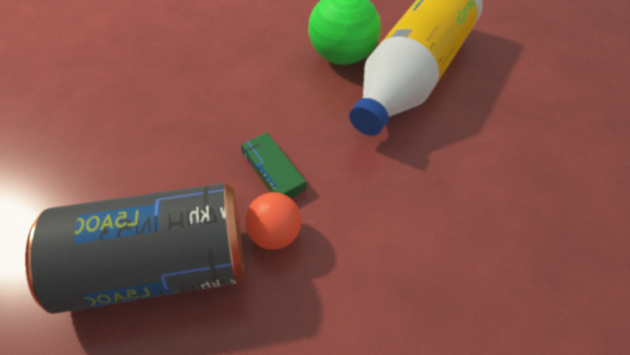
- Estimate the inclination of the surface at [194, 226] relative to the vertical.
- about 71°
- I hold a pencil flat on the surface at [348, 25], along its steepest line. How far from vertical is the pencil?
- about 41°
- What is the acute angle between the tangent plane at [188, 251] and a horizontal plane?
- about 44°
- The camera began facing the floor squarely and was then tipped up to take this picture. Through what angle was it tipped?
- about 36°
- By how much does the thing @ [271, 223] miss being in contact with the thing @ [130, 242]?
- about 0.2 inches
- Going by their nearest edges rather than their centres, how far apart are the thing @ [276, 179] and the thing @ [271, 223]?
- about 0.3 inches
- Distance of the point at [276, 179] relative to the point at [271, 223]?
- about 2.3 inches
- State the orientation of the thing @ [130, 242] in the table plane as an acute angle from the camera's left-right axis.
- about 11°
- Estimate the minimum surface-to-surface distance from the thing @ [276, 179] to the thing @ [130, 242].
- about 1.3 inches
